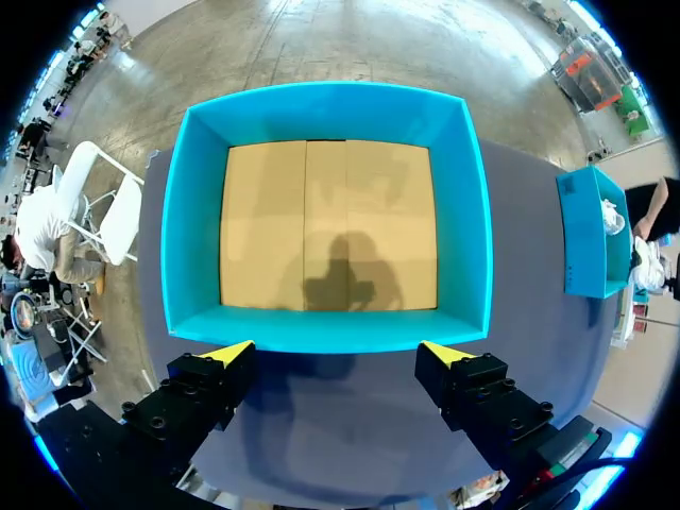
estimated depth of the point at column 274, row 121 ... 27.6 centimetres
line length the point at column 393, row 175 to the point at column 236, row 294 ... 32.0 centimetres
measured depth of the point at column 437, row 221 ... 33.6 centimetres
